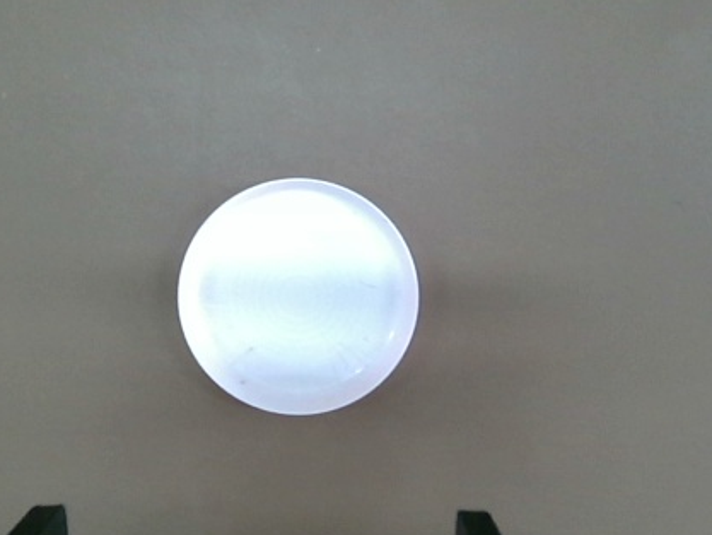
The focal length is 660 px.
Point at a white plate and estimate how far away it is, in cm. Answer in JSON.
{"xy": [297, 282], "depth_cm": 52.1}
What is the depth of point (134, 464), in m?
0.547
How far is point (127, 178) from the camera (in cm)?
50.9
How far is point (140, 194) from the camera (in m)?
0.511
